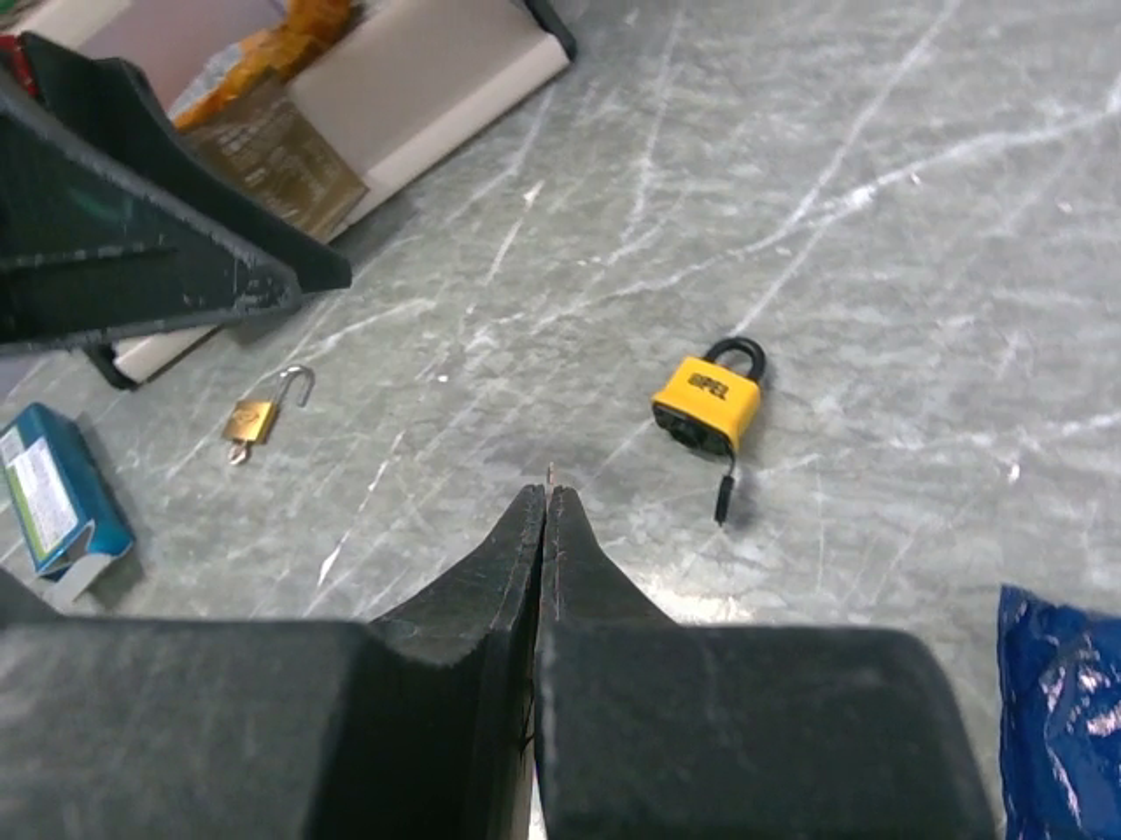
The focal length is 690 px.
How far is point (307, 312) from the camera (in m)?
0.56
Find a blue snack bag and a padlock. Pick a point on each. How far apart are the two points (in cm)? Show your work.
Blue snack bag: pixel (1057, 651), depth: about 23.8 cm
Padlock: pixel (706, 406), depth: about 34.7 cm
Offset across the image: about 13.4 cm
Depth offset = 34.7 - 23.8 = 10.9 cm
Total distance = sqrt(offset across the image^2 + depth offset^2) = sqrt(13.4^2 + 10.9^2) = 17.3 cm
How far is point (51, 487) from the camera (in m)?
0.52
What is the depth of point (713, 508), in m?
0.35
